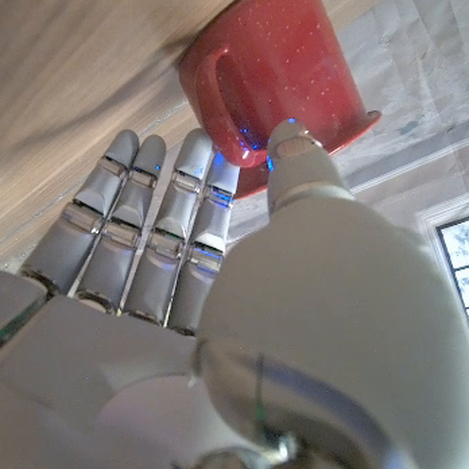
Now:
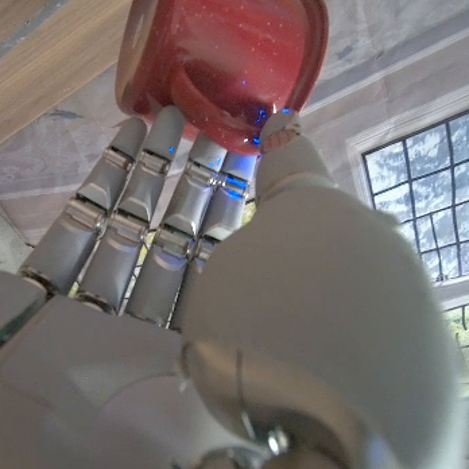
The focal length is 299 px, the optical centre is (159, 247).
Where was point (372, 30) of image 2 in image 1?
[440, 104]
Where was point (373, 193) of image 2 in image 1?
[454, 268]
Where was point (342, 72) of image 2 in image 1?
[406, 147]
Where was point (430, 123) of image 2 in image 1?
out of view
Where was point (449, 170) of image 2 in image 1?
out of view
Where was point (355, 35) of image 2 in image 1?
[419, 110]
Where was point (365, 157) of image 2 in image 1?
[441, 230]
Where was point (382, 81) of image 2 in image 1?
[456, 154]
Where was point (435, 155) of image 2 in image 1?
out of view
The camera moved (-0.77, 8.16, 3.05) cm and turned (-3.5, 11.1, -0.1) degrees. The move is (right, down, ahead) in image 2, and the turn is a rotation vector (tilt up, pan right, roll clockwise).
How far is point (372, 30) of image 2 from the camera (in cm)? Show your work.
In image 1: (440, 104)
Lens distortion: small, but non-square pixels can throw off triangulation
Depth ≈ 42.0 cm
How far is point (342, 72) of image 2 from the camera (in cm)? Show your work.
In image 1: (406, 147)
Lens distortion: small, but non-square pixels can throw off triangulation
Depth ≈ 44.1 cm
